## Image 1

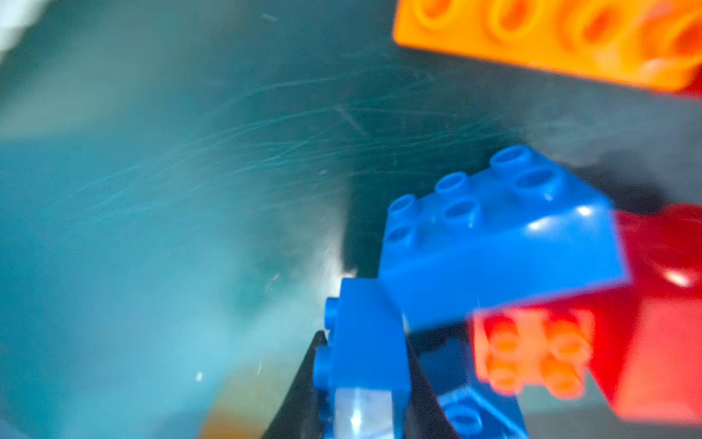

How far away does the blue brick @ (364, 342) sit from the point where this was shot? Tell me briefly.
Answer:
The blue brick @ (364, 342) appears at a camera distance of 6.8cm.
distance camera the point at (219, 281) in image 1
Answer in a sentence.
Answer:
As far as I can tell, the point at (219, 281) in image 1 is 12.9cm from the camera.
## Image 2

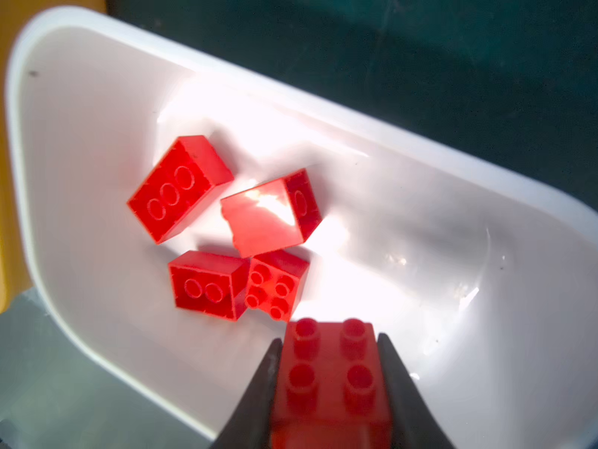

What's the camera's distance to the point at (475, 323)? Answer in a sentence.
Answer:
The distance from the camera to the point at (475, 323) is 12.7cm.
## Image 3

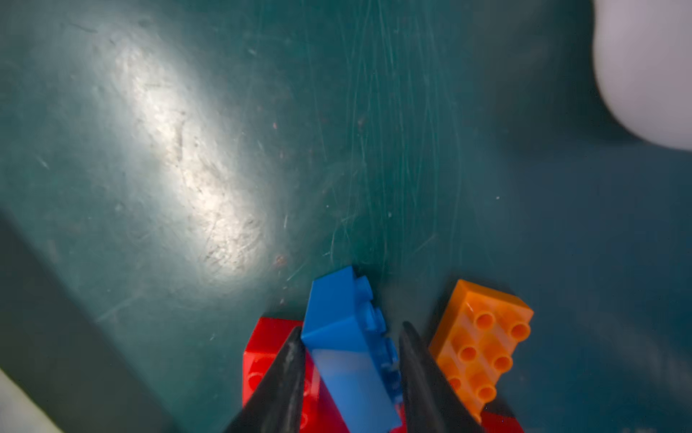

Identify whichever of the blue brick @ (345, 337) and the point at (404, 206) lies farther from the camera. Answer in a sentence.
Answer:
As for the blue brick @ (345, 337) and the point at (404, 206), the farther away is the point at (404, 206).
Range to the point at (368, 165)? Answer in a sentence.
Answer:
The z-distance from the camera to the point at (368, 165) is 10.0cm.
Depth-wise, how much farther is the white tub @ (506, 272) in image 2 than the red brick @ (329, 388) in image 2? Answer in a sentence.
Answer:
The offset in depth of the white tub @ (506, 272) in image 2 relative to the red brick @ (329, 388) in image 2 is 4.3cm.
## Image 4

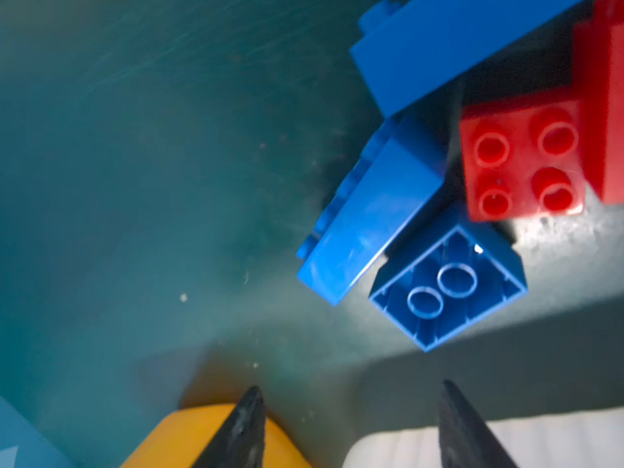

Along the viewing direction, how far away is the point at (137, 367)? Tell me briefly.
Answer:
The depth of the point at (137, 367) is 30.7cm.
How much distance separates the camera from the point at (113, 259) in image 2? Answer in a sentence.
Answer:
Seen from the camera, the point at (113, 259) in image 2 lies at a depth of 18.1cm.
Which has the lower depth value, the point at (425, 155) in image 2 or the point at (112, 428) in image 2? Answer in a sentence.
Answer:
When the point at (425, 155) in image 2 and the point at (112, 428) in image 2 are compared by distance to the camera, the closer is the point at (425, 155) in image 2.
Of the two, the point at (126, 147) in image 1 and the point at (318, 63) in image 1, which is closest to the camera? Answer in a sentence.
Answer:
Between the point at (126, 147) in image 1 and the point at (318, 63) in image 1, the lens is nearest to the point at (318, 63) in image 1.
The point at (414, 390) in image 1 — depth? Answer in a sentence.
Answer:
The distance between the lens and the point at (414, 390) in image 1 is 6.4cm.
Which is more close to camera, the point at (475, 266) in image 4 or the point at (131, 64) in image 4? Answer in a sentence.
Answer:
From the camera's viewpoint, the closer of the point at (475, 266) in image 4 and the point at (131, 64) in image 4 is the point at (475, 266) in image 4.
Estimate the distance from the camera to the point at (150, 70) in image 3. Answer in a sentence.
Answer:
The distance between the lens and the point at (150, 70) in image 3 is 9.0cm.
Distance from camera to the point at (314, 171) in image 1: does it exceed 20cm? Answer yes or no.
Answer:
no
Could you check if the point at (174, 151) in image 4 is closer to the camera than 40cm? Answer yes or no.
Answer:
yes
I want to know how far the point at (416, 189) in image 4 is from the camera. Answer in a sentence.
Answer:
The camera depth at the point at (416, 189) in image 4 is 9.5cm.
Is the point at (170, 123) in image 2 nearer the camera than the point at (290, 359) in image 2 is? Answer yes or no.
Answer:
no
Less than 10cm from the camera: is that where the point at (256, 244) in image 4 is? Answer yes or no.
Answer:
no
